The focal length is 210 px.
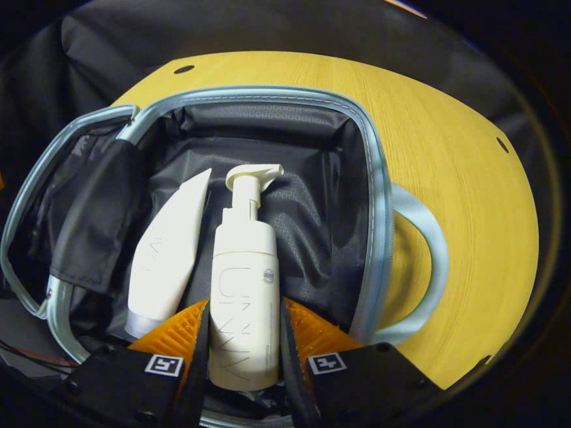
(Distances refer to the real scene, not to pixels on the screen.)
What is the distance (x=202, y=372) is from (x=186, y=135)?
0.255 metres

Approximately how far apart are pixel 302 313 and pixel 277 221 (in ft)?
0.292

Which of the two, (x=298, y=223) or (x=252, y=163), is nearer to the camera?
(x=298, y=223)

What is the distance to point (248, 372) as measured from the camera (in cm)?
8.1

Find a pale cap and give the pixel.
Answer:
(148, 323)

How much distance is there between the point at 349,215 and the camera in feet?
0.504

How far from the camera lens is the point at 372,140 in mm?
139

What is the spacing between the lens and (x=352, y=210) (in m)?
0.151

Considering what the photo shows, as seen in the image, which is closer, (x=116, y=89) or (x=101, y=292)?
(x=101, y=292)

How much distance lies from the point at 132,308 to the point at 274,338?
106 millimetres

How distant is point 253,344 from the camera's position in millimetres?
92

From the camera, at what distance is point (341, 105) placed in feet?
0.550

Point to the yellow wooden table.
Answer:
(453,194)

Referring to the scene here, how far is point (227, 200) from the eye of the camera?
0.184m

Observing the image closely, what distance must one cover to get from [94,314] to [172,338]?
0.394 feet

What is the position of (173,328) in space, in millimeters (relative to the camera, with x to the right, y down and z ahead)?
(-57, 71, 84)

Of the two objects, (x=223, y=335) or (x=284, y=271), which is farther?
(x=284, y=271)

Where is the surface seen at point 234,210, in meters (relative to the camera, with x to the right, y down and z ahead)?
(-0.036, -0.003, 0.147)

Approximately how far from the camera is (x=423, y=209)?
0.141 meters
